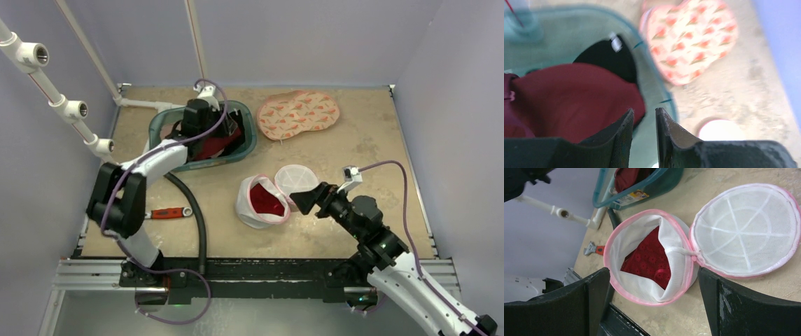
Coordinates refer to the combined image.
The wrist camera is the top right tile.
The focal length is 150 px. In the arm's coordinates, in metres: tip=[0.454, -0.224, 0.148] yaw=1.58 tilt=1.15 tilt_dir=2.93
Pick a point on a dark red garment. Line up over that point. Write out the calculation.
Dark red garment: pixel (574, 94)
Where the gripper would land: (616, 117)
Gap right in the image ≈ -0.067 m
Gap up in the image ≈ 0.018 m
Image right, in the arm's axes = (cos(yaw), sin(yaw)) = (cos(1.58), sin(1.58)) = (-0.009, 1.000)
Image up, in the arm's axes = (-sin(yaw), cos(yaw)) = (-1.000, -0.009)
Move = gap right * image right + gap up * image up = -0.067 * (-0.009, 1.000) + 0.018 * (-1.000, -0.009) = (-0.017, -0.067) m
New position = tip + move = (0.454, -0.224) + (-0.017, -0.067) = (0.437, -0.291) m
Length of the move = sqrt((-0.017)^2 + (-0.067)^2) = 0.069 m
Lined up before the move (within 0.02 m)? 0.069 >= 0.02, so no
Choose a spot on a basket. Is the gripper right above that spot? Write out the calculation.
Basket: pixel (658, 88)
Where the gripper would land: (616, 117)
Gap right in the image ≈ 0.046 m
Gap up in the image ≈ 0.043 m
Image right, in the arm's axes = (cos(yaw), sin(yaw)) = (cos(1.58), sin(1.58)) = (-0.009, 1.000)
Image up, in the arm's axes = (-sin(yaw), cos(yaw)) = (-1.000, -0.009)
Move = gap right * image right + gap up * image up = 0.046 * (-0.009, 1.000) + 0.043 * (-1.000, -0.009) = (-0.043, 0.046) m
New position = tip + move = (0.454, -0.224) + (-0.043, 0.046) = (0.411, -0.178) m
Length of the move = sqrt((-0.043)^2 + 0.046^2) = 0.063 m
Lined up (within 0.02 m)? 0.063 >= 0.02, so no
